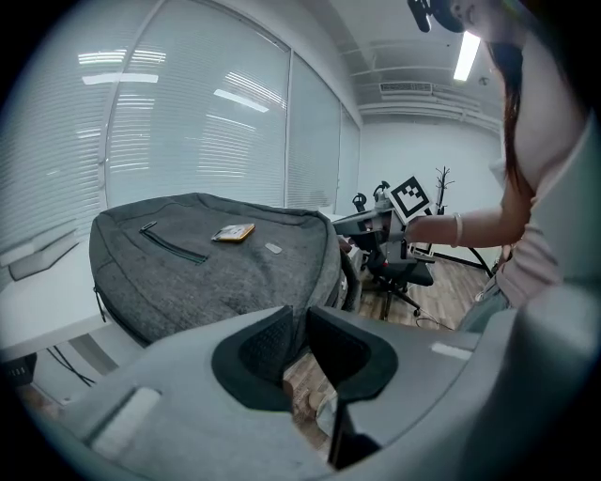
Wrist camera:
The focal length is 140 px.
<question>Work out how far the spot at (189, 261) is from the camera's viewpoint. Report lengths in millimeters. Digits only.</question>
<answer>139</answer>
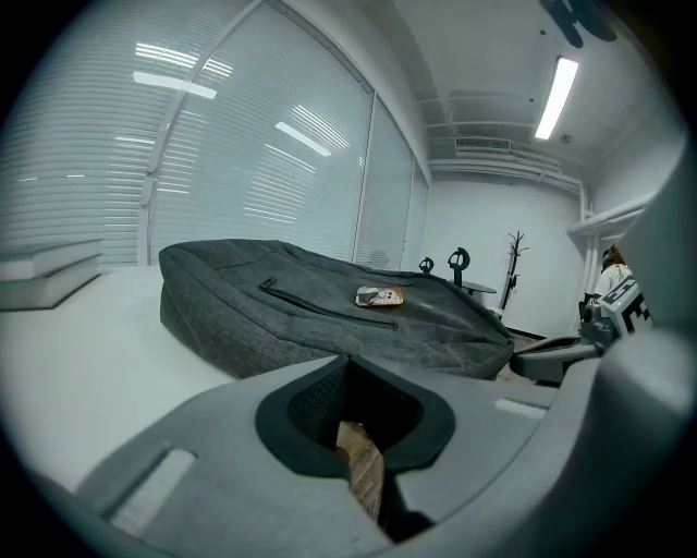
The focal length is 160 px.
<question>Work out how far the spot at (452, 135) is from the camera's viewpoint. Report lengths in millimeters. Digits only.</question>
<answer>2011</answer>
